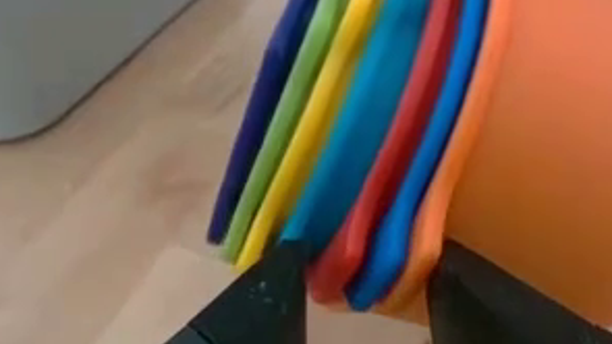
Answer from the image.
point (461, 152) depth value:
4.0 inches.
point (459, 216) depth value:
4.2 inches.
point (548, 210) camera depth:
4.3 inches.
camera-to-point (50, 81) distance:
10.4 inches.
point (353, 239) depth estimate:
4.0 inches.
